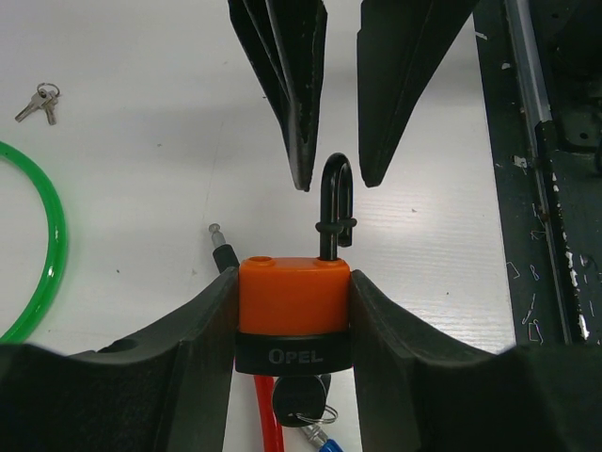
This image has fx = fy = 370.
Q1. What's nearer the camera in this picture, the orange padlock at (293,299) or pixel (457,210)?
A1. the orange padlock at (293,299)

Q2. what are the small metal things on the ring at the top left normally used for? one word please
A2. unlocking

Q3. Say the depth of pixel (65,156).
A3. 33.3 centimeters

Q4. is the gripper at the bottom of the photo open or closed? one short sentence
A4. it's closed on an object.

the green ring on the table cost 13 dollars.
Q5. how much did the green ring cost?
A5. it cost 13 dollars.

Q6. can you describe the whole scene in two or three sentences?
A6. an orange and black object marked opel, with a black loop on top, sits between dark gripper fingers above a pale tabletop. there's a small bunch of keys at the top left, part of a green ring on the left, and some tools with red and blue parts underneath. two more dark fingers reach in from the top, and the table edge is on the right.

